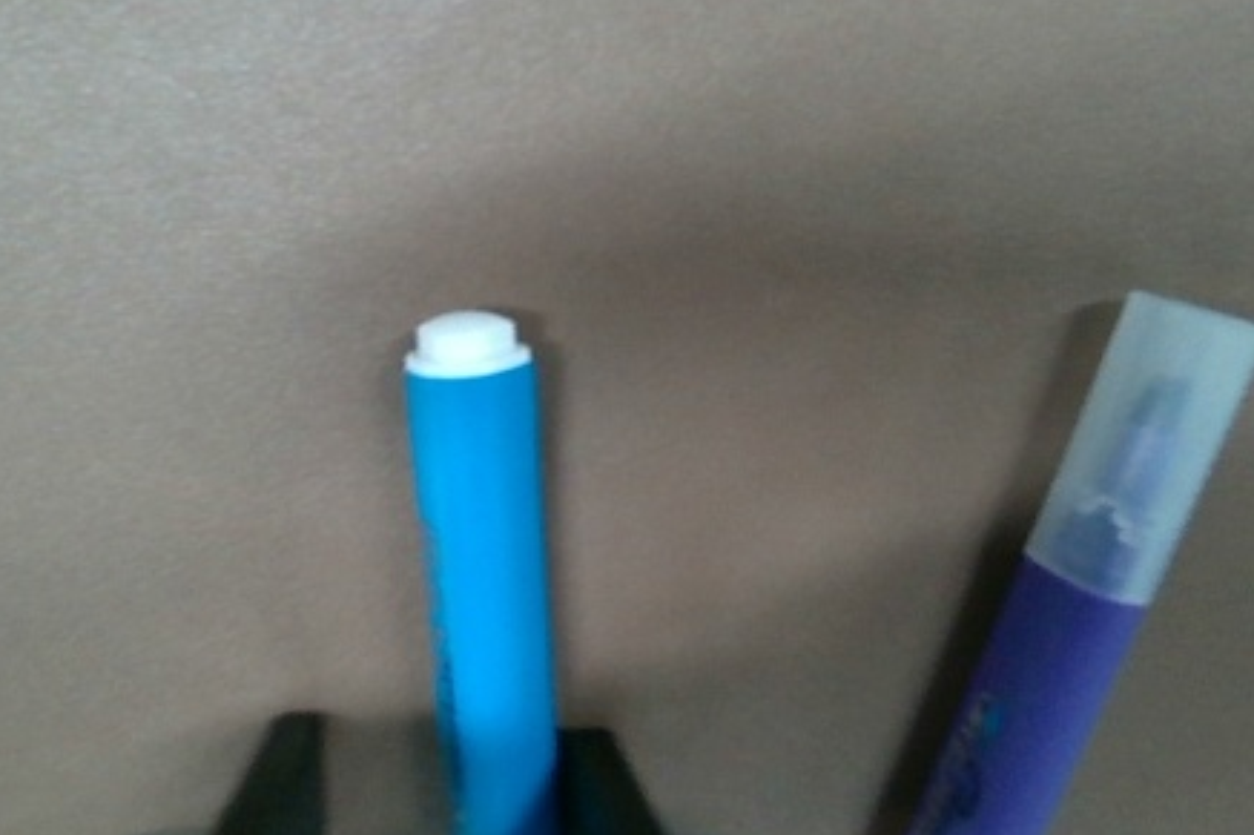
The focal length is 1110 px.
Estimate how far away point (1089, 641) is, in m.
0.134
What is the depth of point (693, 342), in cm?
14.1
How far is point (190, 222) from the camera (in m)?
0.143
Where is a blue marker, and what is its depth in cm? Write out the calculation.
Pixel: (486, 609)
Opposite edges: (437, 694), (555, 685)
Size in the image = sqrt((555 - 437)^2 + (694 - 685)^2) = 118 px
Real size: about 1.6 cm
Distance from the camera = focal length * real size / size in the image = 1110 * 1.6 / 118 = 15.1 cm
